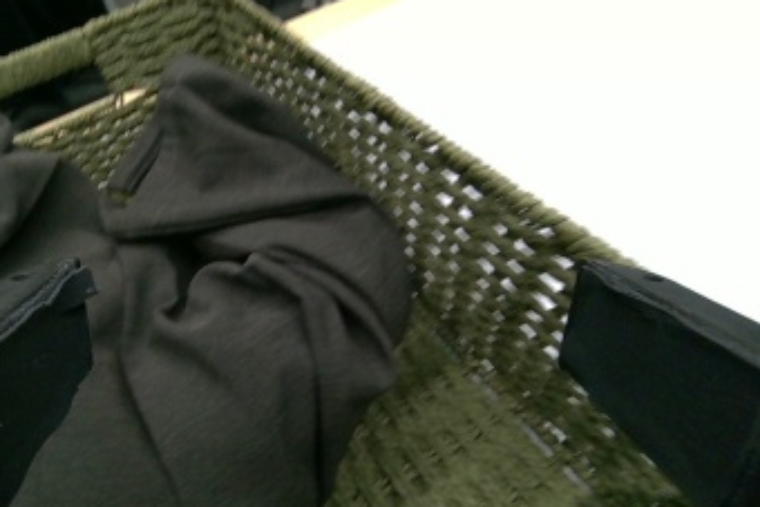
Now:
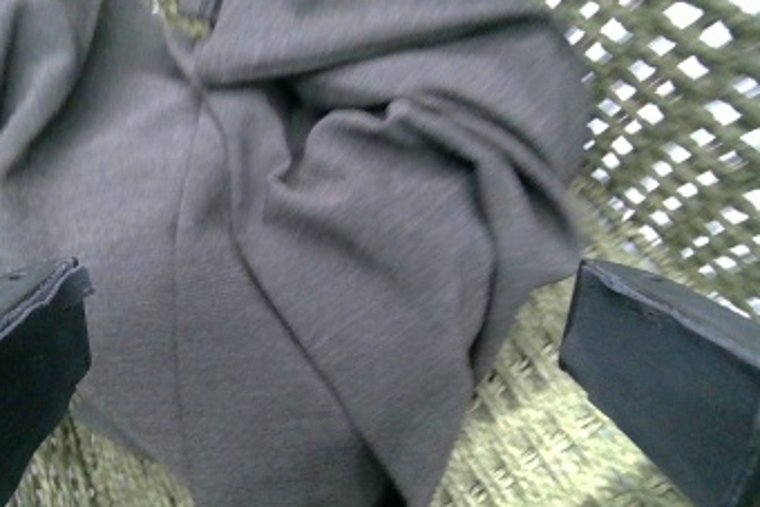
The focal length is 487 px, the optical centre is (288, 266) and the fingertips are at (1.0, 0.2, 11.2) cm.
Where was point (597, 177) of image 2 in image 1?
[444, 318]
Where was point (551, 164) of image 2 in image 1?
[373, 302]
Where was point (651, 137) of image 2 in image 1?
[460, 285]
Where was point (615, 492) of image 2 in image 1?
out of view
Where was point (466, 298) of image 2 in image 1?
[289, 404]
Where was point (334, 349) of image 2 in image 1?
[177, 445]
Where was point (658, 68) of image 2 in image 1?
[445, 234]
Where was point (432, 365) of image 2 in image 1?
[252, 458]
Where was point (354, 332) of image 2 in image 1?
[194, 431]
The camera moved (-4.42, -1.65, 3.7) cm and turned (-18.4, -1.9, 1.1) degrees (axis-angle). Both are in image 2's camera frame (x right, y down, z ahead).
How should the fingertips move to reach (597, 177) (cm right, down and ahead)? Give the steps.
Match in image 1: (444, 318)
Lens distortion: small
With the camera's turn undone = (444, 318) rotated by (18.4, 1.9, -1.1) degrees = (465, 156)
Shift in x = 465 - 597 = -132 px
Pixels from centre = 465 - 288 = 177 px
Depth = (focal length * move right - pixels from centre * move ahead) / shift = (487 * (-4.42) - 177 * 3.7) / (-132) = (-2152.54 - 654.9) / (-132) = -2807.44 / (-132) = 21.3 cm
Right of the camera ≈ 13.7 cm
Down from the camera ≈ -3.9 cm
From the fingertips = (right, down, depth) - fingertips = (13.7, -3.9, 21.3) - (1.0, 0.2, 11.2) = (12.7, -4.1, 10.1) cm
Would the fingertips close on that exact spot? no
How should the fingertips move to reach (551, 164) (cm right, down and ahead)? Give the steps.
Match in image 1: (373, 302)
Lens distortion: small
With the camera's turn undone = (373, 302) rotated by (18.4, 1.9, -1.1) degrees = (392, 141)
Shift in x = 392 - 551 = -159 px
Pixels from centre = 392 - 288 = 104 px
Depth = (focal length * move right - pixels from centre * move ahead) / shift = (487 * (-4.42) - 104 * 3.7) / (-159) = (-2152.54 - 384.8) / (-159) = -2537.34 / (-159) = 16.0 cm
Right of the camera = (x - centre x) * depth / focal length = (551 - 288) * 16.0 / 487 = 8.6 cm
Down from the camera = (y - centre y) * depth / focal length = (164 - 266) * 16.0 / 487 = -3.4 cm
From the fingertips = (right, down, depth) - fingertips = (8.6, -3.4, 16.0) - (1.0, 0.2, 11.2) = (7.6, -3.6, 4.8) cm
Would the fingertips close on that exact spot? no
